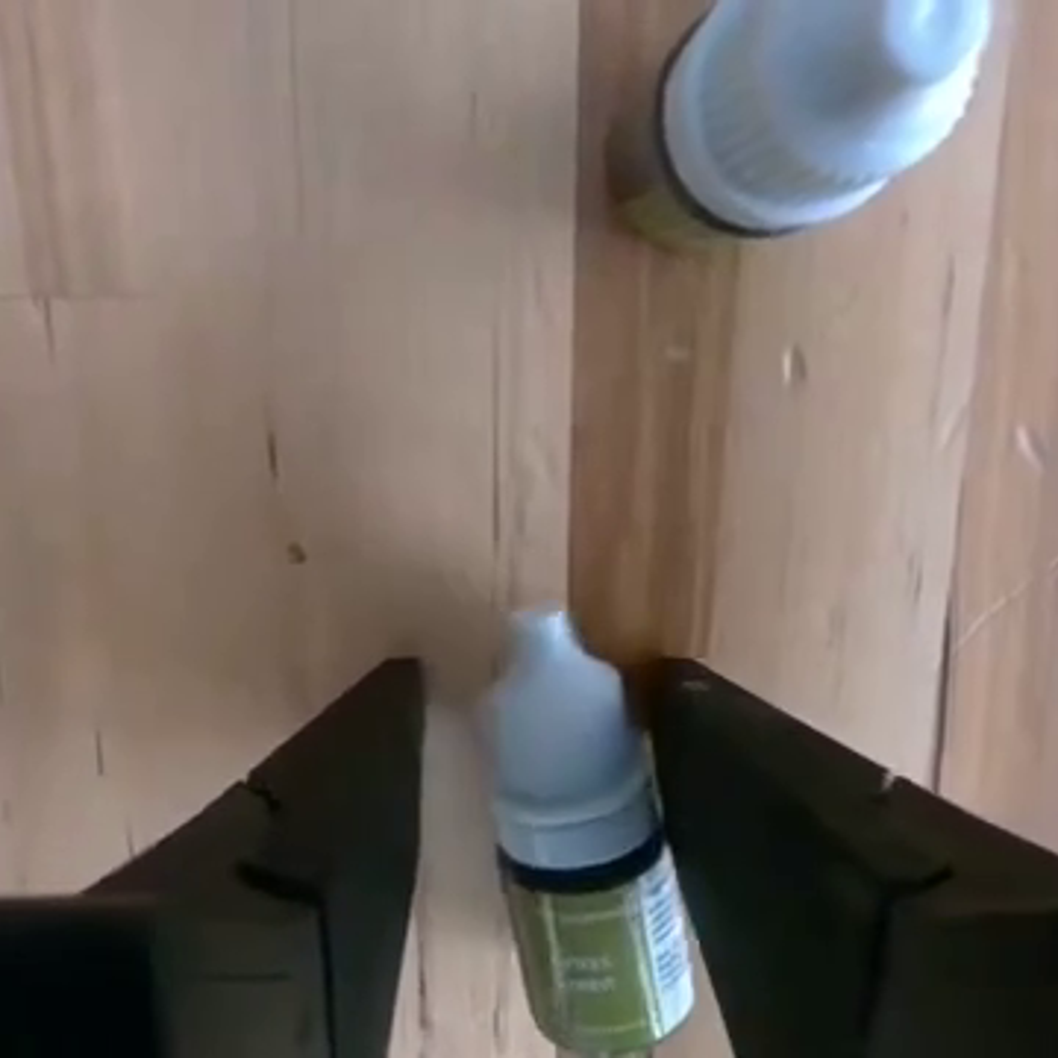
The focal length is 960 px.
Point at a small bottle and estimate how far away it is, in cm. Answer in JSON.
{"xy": [595, 897], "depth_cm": 9.5}
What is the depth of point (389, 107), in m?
0.091
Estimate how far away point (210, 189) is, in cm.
9.3
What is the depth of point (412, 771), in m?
0.091
